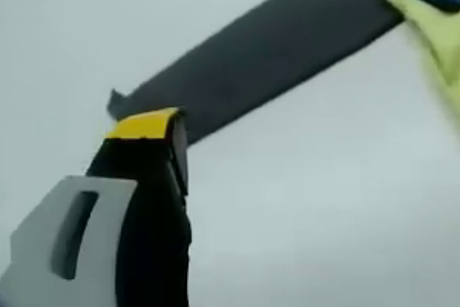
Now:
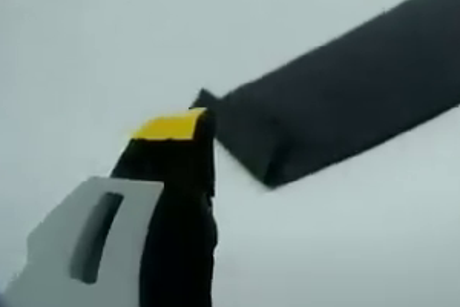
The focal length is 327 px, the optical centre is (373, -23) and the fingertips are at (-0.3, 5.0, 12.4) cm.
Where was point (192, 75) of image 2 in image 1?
[109, 82]
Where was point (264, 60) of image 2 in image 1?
[161, 61]
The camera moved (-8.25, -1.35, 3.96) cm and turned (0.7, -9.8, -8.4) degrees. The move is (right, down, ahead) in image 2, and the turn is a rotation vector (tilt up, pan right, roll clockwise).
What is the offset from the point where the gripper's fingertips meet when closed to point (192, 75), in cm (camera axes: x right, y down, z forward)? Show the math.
In image 1: (109, 82)
Lens distortion: too large to triangulate
Estimated depth ~ 24.2 cm
Right of the camera ~ -15.7 cm
Down from the camera ~ 8.5 cm
From the fingertips = (right, down, depth) - fingertips = (-15.7, 8.5, 24.2) - (-0.3, 5.0, 12.4) = (-15.4, 3.5, 11.8) cm
Between the fingers? no
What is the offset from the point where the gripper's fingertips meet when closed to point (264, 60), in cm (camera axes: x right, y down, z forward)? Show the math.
In image 1: (161, 61)
Lens distortion: too large to triangulate
Estimated depth ~ 26.3 cm
Right of the camera ~ -9.3 cm
Down from the camera ~ 7.1 cm
From the fingertips = (right, down, depth) - fingertips = (-9.3, 7.1, 26.3) - (-0.3, 5.0, 12.4) = (-9.0, 2.1, 13.9) cm
Between the fingers? no
